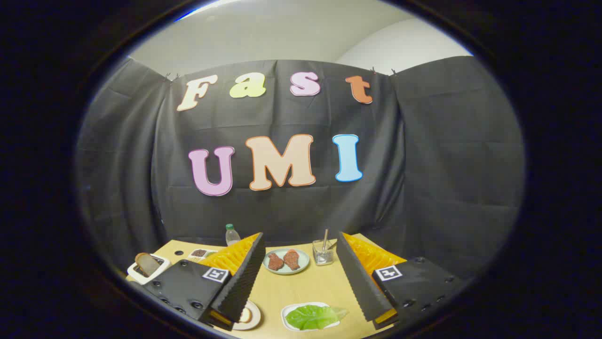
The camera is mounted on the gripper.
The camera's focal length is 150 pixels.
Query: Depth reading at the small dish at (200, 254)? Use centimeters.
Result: 53
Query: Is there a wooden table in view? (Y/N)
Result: Y
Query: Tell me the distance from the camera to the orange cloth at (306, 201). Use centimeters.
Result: no orange cloth in this image
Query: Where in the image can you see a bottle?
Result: (232, 235)
